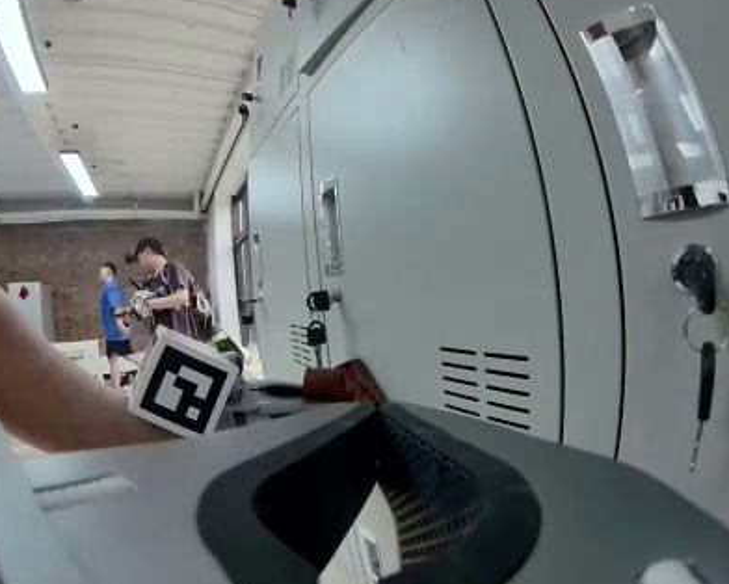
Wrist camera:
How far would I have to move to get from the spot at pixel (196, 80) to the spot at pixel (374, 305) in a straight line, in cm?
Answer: 263.3 cm
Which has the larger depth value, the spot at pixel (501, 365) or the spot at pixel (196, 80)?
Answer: The spot at pixel (196, 80)
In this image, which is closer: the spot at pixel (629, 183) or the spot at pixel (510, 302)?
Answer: The spot at pixel (629, 183)
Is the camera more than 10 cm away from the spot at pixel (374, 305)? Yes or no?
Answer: Yes
